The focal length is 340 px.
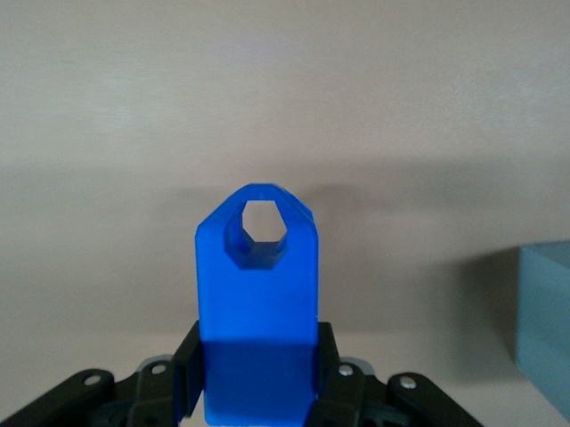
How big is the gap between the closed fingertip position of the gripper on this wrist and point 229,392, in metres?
0.03

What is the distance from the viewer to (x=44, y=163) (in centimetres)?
20.1

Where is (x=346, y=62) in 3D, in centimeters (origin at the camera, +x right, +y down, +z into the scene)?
(3.1, -8.4, 18.8)

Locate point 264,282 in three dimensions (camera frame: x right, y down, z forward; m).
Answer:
(-0.009, 0.026, 0.128)

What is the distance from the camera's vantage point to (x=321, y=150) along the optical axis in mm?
199

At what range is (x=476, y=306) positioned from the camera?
0.22 meters

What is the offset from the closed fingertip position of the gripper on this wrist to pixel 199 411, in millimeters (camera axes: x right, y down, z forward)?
(-52, 84, 81)

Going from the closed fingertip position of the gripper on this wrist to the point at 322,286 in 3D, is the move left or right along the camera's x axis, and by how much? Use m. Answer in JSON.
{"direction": "right", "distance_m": 0.031}

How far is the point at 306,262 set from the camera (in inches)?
4.99

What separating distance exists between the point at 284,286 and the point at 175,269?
11.1 centimetres

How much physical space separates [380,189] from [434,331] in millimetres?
101

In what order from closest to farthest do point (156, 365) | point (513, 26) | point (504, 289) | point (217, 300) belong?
point (156, 365) → point (217, 300) → point (513, 26) → point (504, 289)

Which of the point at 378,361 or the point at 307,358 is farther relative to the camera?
the point at 378,361

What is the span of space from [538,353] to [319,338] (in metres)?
0.17

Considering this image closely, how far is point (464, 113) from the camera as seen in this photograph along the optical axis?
0.19 metres

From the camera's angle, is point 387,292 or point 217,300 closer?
point 217,300

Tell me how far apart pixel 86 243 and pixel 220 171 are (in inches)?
3.78

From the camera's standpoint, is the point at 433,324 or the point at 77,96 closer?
the point at 77,96

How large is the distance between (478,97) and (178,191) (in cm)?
18.0

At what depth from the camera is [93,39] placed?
0.612ft

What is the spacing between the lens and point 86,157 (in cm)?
20.0

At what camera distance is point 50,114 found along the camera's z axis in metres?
0.20

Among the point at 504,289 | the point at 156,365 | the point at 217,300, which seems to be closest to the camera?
the point at 156,365

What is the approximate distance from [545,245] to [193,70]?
9.07 inches

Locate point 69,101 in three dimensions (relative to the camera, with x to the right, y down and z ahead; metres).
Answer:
(-0.125, -0.064, 0.193)

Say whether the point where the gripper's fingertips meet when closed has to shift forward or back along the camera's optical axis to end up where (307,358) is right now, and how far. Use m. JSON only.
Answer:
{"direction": "back", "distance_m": 0.025}

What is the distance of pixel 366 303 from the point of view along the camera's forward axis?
0.716ft
